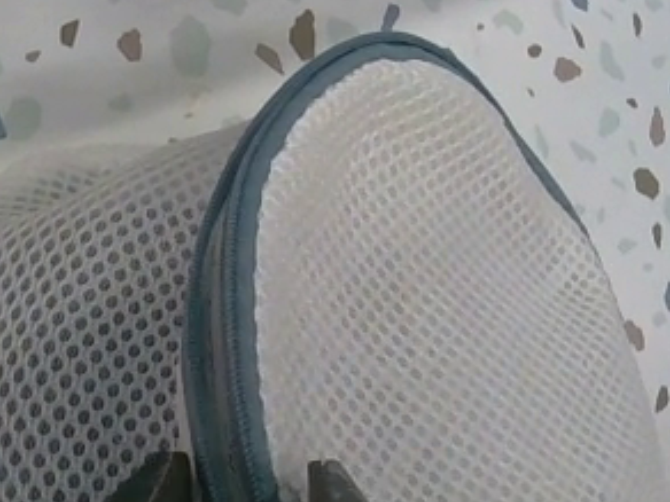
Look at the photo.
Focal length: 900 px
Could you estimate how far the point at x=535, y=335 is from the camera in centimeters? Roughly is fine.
21 cm.
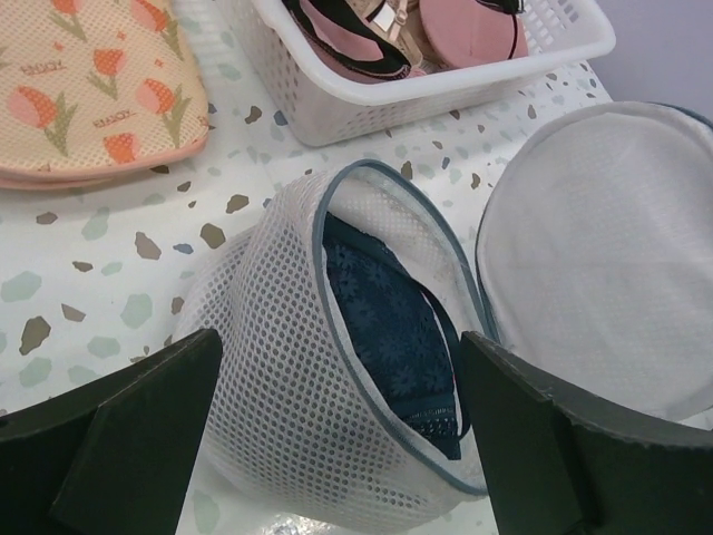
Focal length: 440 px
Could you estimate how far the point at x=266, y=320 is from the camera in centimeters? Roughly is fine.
19 cm.
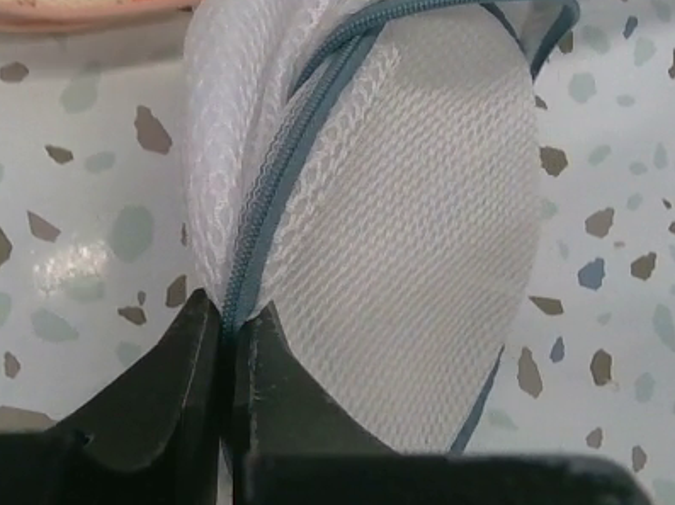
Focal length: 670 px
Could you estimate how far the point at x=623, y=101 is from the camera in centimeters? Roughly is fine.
35 cm.
